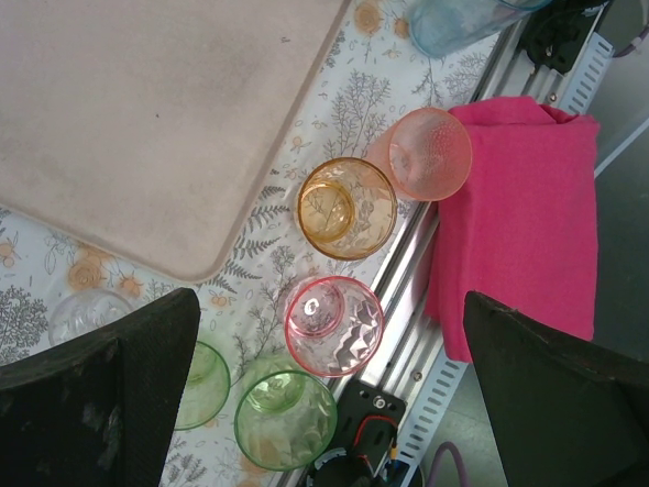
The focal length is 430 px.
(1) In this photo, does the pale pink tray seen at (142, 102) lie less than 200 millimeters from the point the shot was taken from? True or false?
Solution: False
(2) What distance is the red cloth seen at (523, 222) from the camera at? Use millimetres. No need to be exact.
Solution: About 432 millimeters
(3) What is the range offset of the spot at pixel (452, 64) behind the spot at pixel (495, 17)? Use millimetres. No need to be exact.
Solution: About 115 millimeters
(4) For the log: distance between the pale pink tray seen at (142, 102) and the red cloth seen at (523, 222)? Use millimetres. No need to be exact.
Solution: About 382 millimeters
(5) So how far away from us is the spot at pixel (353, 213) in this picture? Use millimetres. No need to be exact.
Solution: About 436 millimeters
